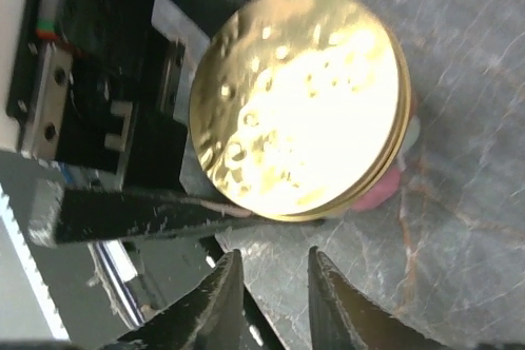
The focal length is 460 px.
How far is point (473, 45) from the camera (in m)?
0.200
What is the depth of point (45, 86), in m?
0.155
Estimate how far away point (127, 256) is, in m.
0.273
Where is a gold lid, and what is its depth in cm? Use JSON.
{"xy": [299, 102], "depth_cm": 15.7}
